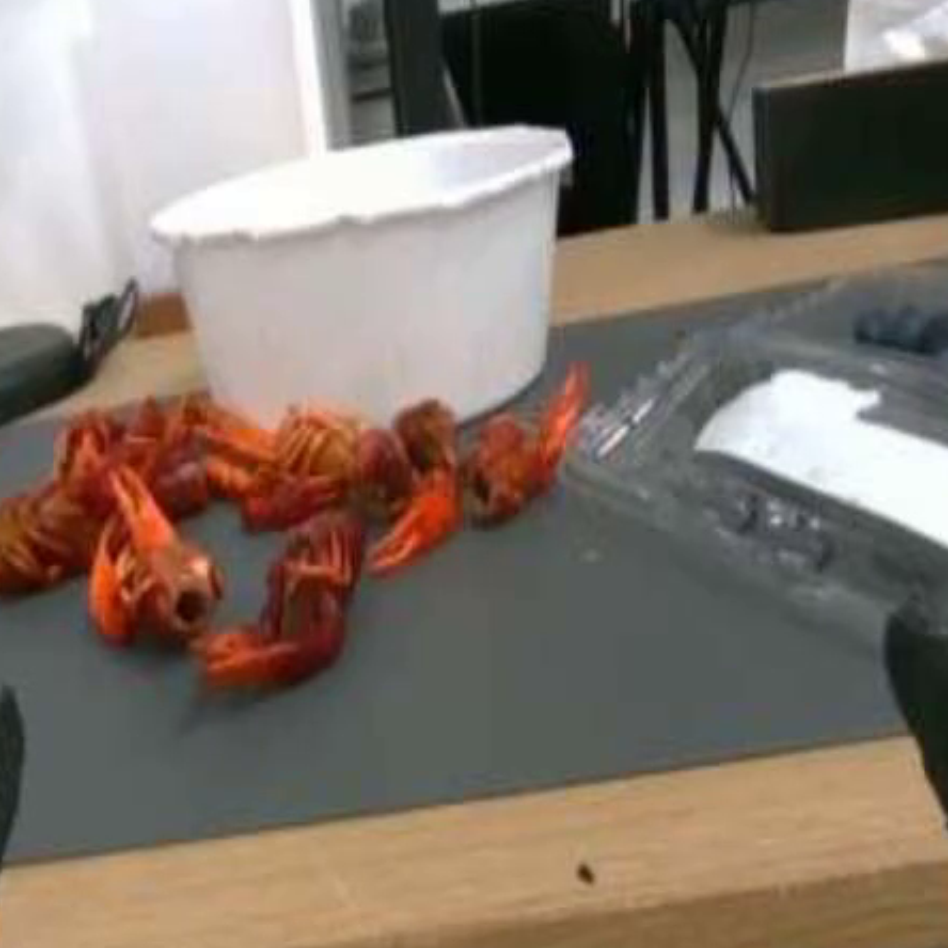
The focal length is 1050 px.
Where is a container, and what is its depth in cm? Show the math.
Pixel: (372, 280)
Edges: (189, 305), (550, 265)
Span in the image = √((550 - 189)² + (305 - 265)²) = 363 px
Real span ≈ 18.1 cm
Depth = focal length · real span / span in the image = 1050 · 18.1 / 363 = 52.4 cm
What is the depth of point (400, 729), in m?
0.322
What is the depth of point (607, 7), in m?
2.405
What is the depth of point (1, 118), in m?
0.816
